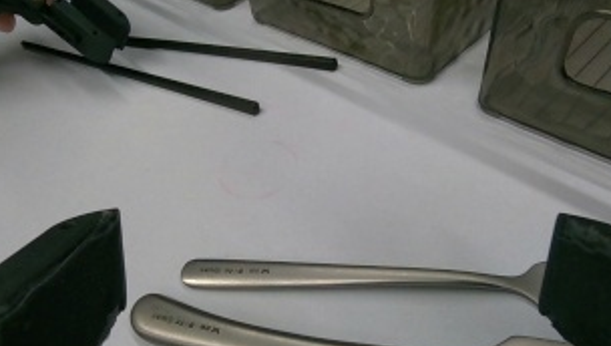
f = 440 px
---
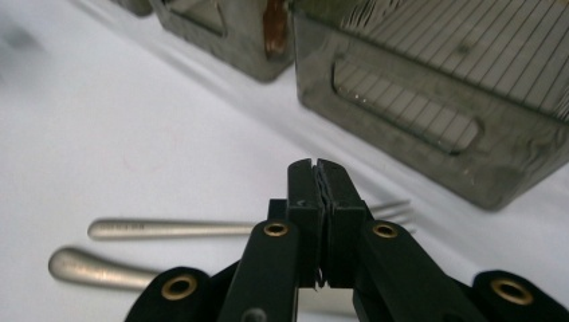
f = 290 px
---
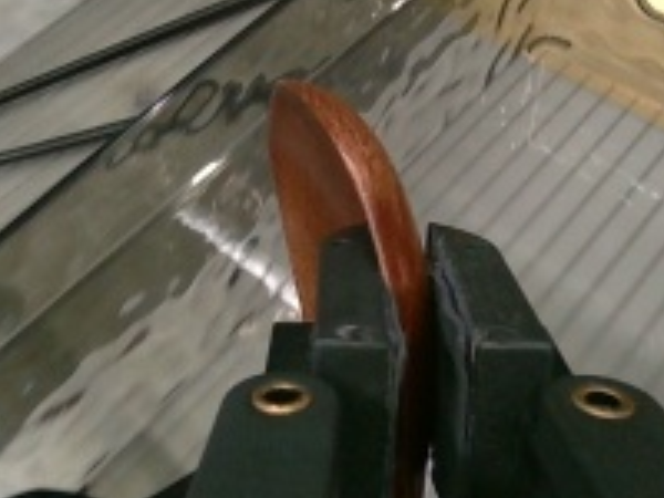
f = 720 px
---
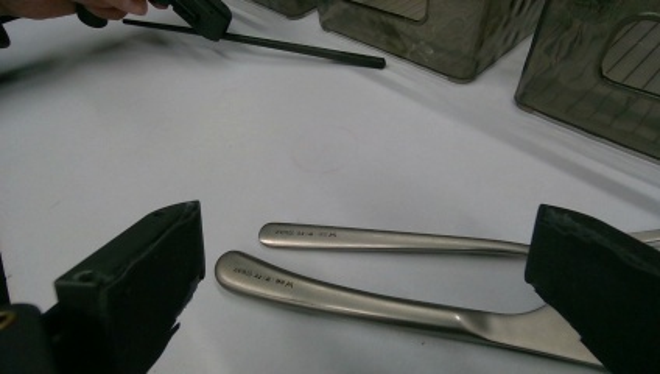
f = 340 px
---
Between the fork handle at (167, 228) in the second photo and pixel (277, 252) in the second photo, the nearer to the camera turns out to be pixel (277, 252) in the second photo.
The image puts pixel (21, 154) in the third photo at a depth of 0.289 m.
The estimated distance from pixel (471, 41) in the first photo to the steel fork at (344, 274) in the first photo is 0.167 m.
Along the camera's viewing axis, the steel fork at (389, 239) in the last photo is 0.150 m out.
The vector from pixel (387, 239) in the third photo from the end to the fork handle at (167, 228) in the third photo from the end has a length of 0.147 m.
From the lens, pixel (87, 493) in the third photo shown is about 0.219 m away.
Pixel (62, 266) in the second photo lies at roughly 0.166 m from the camera.
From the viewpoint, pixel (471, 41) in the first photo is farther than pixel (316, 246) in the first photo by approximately 0.077 m.
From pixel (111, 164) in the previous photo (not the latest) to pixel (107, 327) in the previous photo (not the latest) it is 0.043 m.
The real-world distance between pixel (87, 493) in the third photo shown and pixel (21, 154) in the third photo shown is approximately 0.141 m.
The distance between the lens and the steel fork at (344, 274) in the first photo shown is 0.167 m.
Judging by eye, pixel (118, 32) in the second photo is 0.298 m from the camera.
